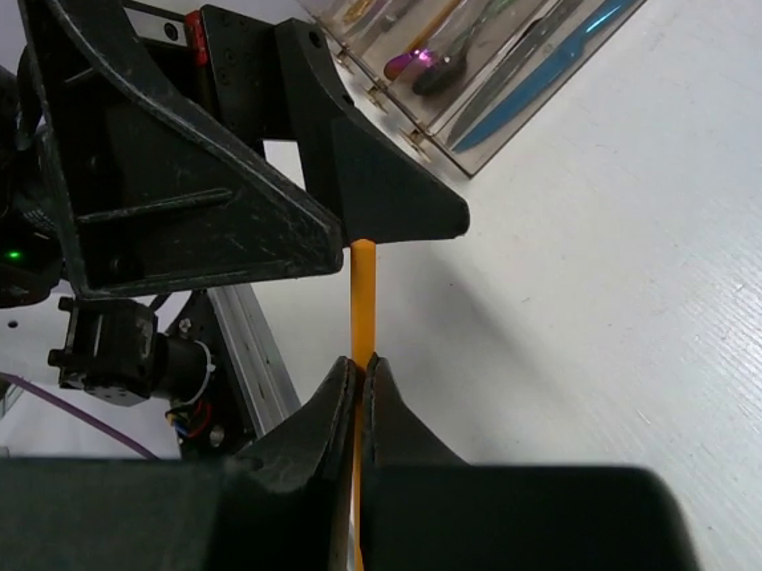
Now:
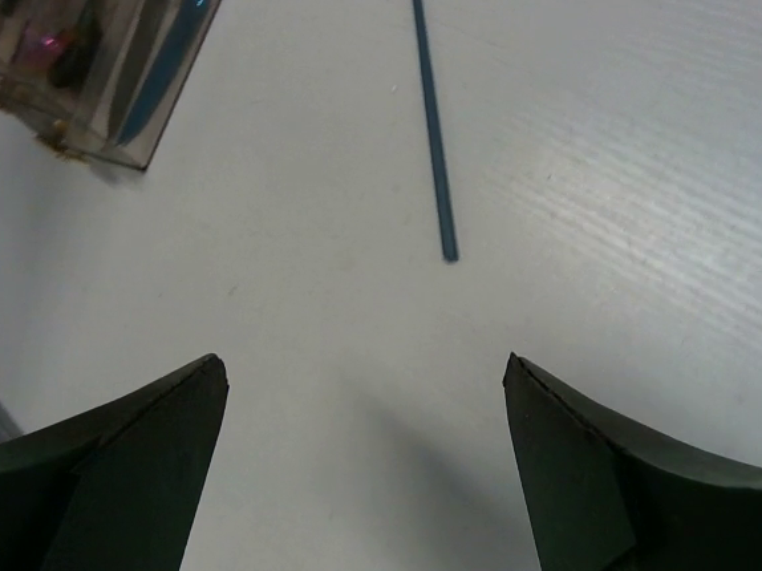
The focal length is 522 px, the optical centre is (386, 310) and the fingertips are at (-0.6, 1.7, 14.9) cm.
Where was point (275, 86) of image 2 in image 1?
[627, 137]
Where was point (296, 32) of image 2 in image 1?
[665, 95]
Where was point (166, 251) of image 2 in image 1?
[470, 249]
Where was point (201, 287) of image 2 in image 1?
[495, 288]
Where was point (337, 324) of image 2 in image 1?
[631, 360]
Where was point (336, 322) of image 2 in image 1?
[630, 357]
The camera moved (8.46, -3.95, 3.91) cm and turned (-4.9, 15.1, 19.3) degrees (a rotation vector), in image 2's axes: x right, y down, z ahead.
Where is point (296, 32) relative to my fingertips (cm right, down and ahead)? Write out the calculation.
In image 1: (665, 95)
Lens distortion: small
Without the rotation = (665, 95) rotated by (4.9, -15.1, -19.3) degrees = (430, 5)
Shift in x = 430 - 296 = 134 px
Pixels from centre = 430 - 386 = 44 px
Depth = (focal length × move right - pixels from centre × move ahead) / shift = (522 × 8.46 - 44 × 3.91) / 134 = (4416.12 - 172.04) / 134 = 4244.08 / 134 = 31.7 cm
Right of the camera ≈ -5.5 cm
Down from the camera ≈ -17.1 cm
From the fingertips = (right, down, depth) - fingertips = (-5.5, -17.1, 31.7) - (-0.6, 1.7, 14.9) = (-4.9, -18.8, 16.8) cm
Between the fingers? no
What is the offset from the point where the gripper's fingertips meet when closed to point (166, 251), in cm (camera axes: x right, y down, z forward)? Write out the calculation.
In image 1: (470, 249)
Lens distortion: small
Without the rotation = (470, 249) rotated by (4.9, -15.1, -19.3) degrees = (301, 202)
Shift in x = 301 - 166 = 135 px
Pixels from centre = 301 - 386 = -85 px
Depth = (focal length × move right - pixels from centre × move ahead) / shift = (522 × 8.46 - (-85) × 3.91) / 135 = (4416.12 - (-332.35)) / 135 = 4748.47 / 135 = 35.2 cm
Right of the camera ≈ -15.0 cm
Down from the camera ≈ -4.0 cm
From the fingertips = (right, down, depth) - fingertips = (-15.0, -4.0, 35.2) - (-0.6, 1.7, 14.9) = (-14.4, -5.7, 20.3) cm
Between the fingers? no
